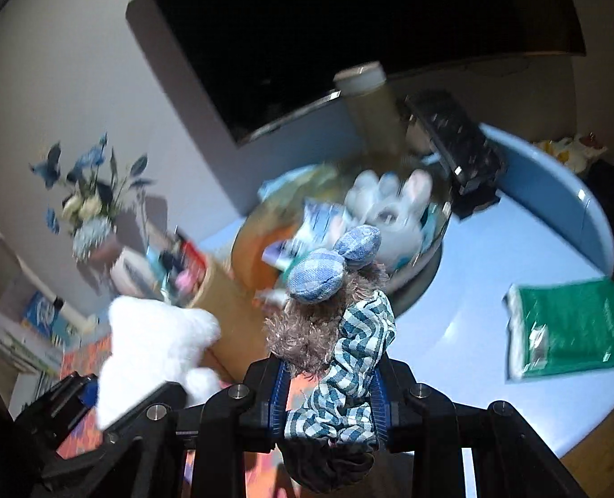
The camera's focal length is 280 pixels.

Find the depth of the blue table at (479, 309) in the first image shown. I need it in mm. About 227 millimeters
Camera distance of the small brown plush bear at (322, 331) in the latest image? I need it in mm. About 91 millimeters
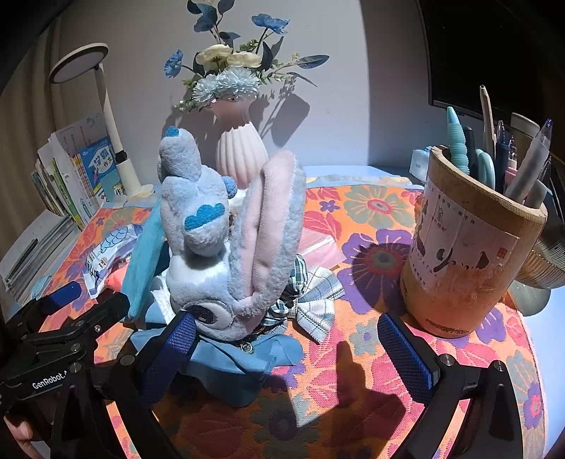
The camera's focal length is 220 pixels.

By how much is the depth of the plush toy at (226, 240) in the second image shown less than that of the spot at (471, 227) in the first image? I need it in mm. 196 millimeters
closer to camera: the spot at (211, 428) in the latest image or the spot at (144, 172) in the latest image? The spot at (211, 428) in the latest image
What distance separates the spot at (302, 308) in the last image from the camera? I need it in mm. About 161 millimeters
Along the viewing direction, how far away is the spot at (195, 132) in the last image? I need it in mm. About 433 millimeters
